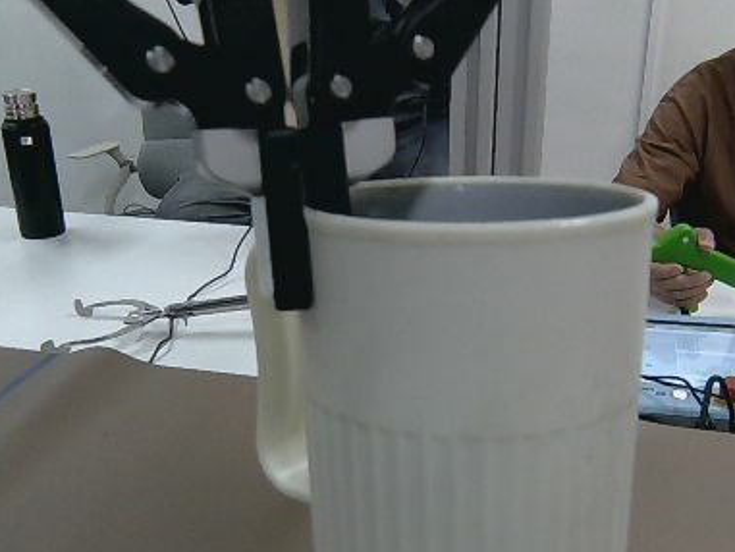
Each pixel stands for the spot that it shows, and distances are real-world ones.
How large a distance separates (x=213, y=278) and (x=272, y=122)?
1.098 metres

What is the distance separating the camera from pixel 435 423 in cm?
19.4

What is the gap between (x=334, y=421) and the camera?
21.2 centimetres

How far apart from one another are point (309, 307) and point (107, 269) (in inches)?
46.06

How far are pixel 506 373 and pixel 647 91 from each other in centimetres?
239.1

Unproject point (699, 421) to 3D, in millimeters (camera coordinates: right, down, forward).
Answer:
(311, 136, 821)

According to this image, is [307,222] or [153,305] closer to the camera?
[307,222]

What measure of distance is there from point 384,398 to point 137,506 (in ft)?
1.465

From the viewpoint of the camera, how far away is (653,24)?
2337 mm

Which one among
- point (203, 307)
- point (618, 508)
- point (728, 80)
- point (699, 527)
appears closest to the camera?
point (618, 508)

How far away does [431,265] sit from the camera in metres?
0.186

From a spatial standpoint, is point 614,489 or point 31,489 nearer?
point 614,489

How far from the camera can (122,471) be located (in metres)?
0.636

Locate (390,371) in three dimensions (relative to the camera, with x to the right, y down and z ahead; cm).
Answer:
(0.5, 2.1, 19.6)

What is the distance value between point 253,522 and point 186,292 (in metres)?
0.692

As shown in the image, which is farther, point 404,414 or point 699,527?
point 699,527

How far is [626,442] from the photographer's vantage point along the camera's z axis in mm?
208

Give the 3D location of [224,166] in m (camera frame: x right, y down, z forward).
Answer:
(-0.031, -0.024, 0.199)

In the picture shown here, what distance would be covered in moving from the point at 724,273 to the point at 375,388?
97.8cm

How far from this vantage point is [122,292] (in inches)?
48.67

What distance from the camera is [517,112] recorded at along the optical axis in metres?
0.598

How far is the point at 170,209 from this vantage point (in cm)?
161.7

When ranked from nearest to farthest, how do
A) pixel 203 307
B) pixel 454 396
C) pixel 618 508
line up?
pixel 454 396
pixel 618 508
pixel 203 307
